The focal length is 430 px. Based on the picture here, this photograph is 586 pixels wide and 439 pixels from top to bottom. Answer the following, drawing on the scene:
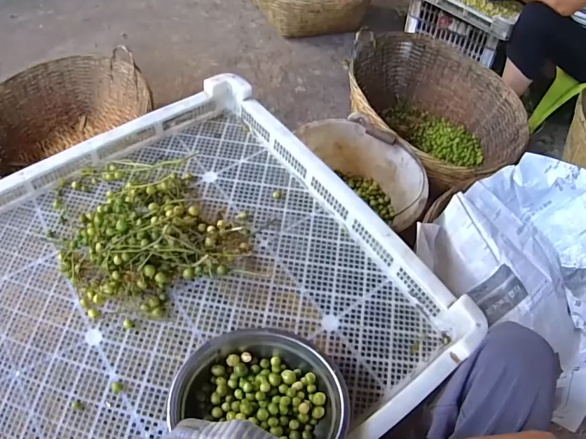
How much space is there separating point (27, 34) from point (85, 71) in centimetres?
79.7

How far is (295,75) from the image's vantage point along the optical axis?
141.5 cm

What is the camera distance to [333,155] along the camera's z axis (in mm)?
1031

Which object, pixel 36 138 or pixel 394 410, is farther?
pixel 36 138

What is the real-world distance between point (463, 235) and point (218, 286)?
519 mm

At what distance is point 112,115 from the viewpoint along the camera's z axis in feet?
3.764

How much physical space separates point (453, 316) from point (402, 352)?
3.15 inches

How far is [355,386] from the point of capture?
496 mm

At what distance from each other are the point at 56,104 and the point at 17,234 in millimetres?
757

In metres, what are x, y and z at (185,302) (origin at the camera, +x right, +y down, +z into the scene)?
(-0.136, 0.109, 0.539)

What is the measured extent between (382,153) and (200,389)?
2.336ft

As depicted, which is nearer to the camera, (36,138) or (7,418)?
(7,418)

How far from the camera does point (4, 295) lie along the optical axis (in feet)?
1.630

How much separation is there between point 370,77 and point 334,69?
303 mm

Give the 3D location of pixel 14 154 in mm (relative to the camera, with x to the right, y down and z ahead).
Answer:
(-793, -183, 1041)

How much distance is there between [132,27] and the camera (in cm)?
157.8

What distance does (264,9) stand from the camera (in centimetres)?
148.9

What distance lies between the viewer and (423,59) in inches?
50.65

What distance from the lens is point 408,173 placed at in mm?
941

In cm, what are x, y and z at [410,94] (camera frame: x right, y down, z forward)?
(39.7, -39.9, 134.0)
